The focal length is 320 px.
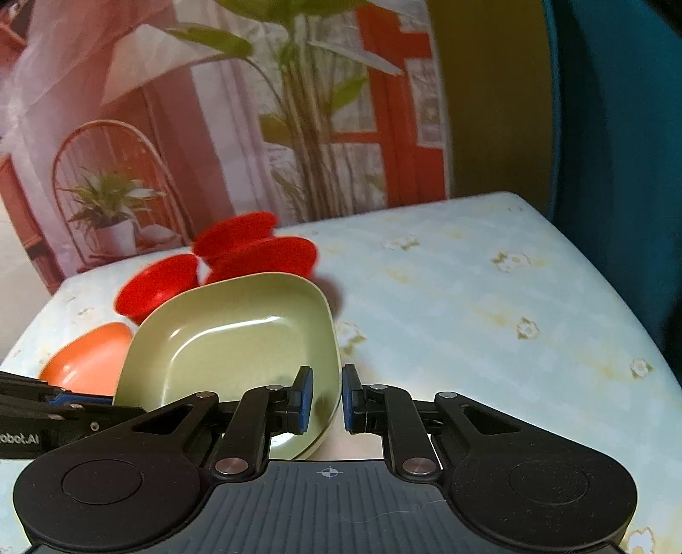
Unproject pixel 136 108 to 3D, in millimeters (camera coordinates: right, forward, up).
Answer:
(-371, 450, 365)

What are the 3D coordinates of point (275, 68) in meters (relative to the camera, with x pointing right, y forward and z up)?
(-0.087, 0.408, 0.367)

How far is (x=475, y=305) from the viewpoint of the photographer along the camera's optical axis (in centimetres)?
27.4

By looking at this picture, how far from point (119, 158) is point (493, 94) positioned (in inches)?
29.05

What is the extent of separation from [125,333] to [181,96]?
16.61 inches

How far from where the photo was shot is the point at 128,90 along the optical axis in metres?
0.42

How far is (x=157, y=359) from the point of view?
0.19 m

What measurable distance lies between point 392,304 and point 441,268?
77 millimetres

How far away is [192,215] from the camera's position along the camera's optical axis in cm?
60.7

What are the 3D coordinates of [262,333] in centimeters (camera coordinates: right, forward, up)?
(-4.3, 20.4, -2.3)

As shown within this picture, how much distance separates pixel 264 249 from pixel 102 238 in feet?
1.95

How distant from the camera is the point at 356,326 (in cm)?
28.9

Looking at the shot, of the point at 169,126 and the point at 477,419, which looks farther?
the point at 169,126

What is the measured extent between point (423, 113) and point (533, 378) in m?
0.42

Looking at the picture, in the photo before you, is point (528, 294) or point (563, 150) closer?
point (528, 294)

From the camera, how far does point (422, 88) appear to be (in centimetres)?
40.3

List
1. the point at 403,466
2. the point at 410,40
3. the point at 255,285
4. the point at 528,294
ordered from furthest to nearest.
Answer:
the point at 410,40 > the point at 528,294 > the point at 255,285 > the point at 403,466

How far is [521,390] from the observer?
0.19 m

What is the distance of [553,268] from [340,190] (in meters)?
0.37

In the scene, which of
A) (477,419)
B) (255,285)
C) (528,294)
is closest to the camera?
(477,419)

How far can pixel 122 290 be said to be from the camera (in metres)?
0.34

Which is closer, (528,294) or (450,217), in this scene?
(528,294)

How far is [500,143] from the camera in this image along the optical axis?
0.47 meters
